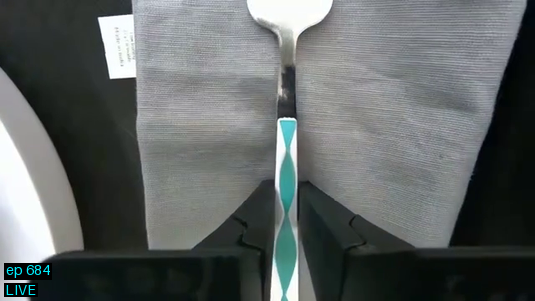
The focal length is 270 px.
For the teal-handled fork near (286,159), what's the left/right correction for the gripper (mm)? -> left: 3 mm
